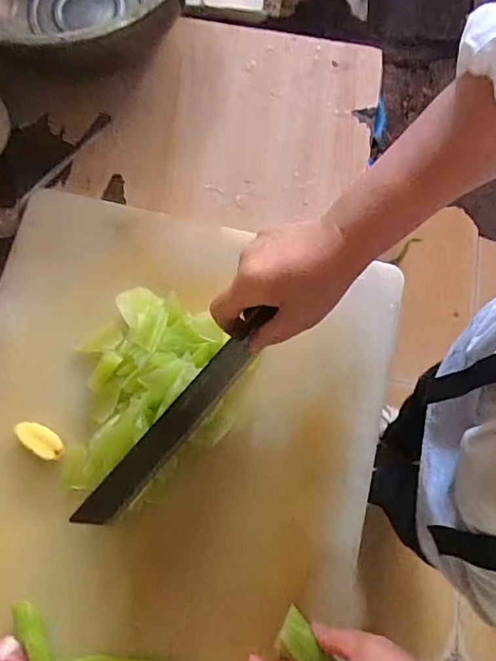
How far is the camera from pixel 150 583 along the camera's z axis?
1.394 ft

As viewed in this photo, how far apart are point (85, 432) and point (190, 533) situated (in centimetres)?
12.7

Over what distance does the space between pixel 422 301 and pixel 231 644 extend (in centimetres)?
98.0

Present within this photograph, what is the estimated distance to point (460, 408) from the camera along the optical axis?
574 mm

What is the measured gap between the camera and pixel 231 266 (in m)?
0.495

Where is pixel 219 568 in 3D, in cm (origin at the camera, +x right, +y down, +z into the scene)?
(-2.4, 20.7, 43.0)

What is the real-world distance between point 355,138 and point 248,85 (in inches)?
5.03

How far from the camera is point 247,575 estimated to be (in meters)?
0.429

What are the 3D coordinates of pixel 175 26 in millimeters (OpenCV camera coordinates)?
(-76, -322, 536)

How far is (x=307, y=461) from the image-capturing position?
0.443m

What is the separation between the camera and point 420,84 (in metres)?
1.567

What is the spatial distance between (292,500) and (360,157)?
346 mm

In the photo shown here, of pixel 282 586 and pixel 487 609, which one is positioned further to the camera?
pixel 487 609

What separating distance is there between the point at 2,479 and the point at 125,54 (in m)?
0.435

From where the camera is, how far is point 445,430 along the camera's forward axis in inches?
24.38

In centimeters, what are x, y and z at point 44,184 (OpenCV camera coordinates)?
(-19.9, -14.4, 50.2)

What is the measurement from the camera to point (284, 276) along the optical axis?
32.8cm

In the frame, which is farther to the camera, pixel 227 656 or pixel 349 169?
pixel 349 169

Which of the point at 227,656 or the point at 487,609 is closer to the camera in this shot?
the point at 227,656

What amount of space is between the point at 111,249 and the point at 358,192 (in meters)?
0.269

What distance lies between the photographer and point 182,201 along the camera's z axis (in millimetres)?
497
